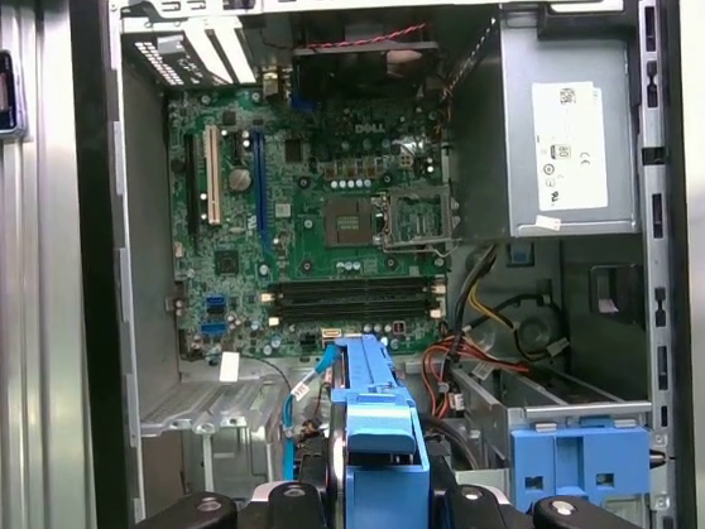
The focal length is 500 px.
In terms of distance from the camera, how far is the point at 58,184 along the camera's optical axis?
1.489 feet

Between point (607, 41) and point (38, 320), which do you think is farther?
point (38, 320)

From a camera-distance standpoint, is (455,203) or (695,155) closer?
(455,203)

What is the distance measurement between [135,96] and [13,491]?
1.267ft

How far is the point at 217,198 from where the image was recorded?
16.85 inches

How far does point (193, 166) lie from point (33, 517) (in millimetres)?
364

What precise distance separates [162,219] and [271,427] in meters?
0.200

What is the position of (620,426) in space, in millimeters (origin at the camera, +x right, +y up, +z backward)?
(162, -98, -304)

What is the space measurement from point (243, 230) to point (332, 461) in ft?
1.094

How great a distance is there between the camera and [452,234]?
0.423m

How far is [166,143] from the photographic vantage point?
43.5cm

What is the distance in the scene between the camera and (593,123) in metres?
0.311

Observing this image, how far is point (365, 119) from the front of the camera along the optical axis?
0.445 m

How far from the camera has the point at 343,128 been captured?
0.444m

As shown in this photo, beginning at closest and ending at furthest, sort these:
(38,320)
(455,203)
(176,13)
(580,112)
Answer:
(176,13), (580,112), (455,203), (38,320)

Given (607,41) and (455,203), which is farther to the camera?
(455,203)

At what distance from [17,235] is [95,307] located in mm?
240

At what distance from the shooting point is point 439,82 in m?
0.425

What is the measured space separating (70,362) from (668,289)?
48.4 centimetres

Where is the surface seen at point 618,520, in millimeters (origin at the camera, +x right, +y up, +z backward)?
(54, -52, -103)

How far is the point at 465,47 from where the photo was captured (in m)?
0.358

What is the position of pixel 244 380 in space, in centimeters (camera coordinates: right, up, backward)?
(-9.4, -10.1, -43.0)

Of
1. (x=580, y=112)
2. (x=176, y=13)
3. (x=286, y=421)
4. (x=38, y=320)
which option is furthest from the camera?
(x=38, y=320)
